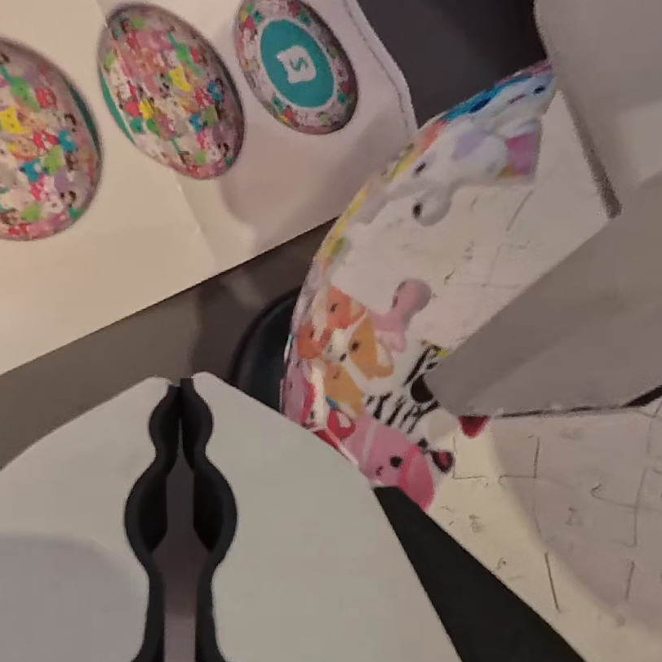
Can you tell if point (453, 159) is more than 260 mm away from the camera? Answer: no
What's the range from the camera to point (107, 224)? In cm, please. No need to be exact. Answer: 15 cm
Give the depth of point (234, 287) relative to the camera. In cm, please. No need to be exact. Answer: 18 cm
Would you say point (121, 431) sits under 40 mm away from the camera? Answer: no
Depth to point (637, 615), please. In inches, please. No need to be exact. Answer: 6 in
